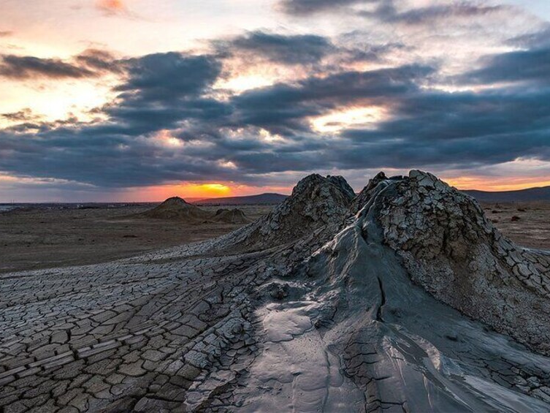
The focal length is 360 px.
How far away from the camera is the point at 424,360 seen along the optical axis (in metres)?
3.33

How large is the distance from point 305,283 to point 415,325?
1.62m

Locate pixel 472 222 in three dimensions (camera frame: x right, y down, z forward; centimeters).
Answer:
(287, 24, 528)

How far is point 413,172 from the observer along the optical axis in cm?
602

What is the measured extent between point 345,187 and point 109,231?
1613cm

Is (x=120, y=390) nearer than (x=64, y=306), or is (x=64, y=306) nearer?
(x=120, y=390)

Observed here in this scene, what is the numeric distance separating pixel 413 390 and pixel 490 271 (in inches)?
109

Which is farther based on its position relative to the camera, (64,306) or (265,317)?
(64,306)

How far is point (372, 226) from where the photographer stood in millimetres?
5487

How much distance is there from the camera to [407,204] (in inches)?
216

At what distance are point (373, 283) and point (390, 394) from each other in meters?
1.78

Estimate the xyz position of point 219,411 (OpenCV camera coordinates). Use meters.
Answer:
(-0.47, 1.72, 3.06)

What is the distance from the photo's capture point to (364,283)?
181 inches

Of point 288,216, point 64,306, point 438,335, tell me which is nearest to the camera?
point 438,335

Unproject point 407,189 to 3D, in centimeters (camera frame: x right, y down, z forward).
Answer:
(210, -26, 572)

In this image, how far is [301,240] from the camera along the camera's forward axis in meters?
6.52

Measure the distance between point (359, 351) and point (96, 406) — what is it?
8.12ft

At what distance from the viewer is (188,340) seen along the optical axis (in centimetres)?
433

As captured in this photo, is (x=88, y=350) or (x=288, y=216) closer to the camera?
(x=88, y=350)

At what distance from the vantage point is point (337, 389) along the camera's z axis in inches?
123

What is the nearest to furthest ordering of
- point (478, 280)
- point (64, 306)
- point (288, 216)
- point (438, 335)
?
point (438, 335), point (478, 280), point (64, 306), point (288, 216)

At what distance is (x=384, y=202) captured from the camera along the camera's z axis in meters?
5.80

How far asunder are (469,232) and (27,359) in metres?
5.87
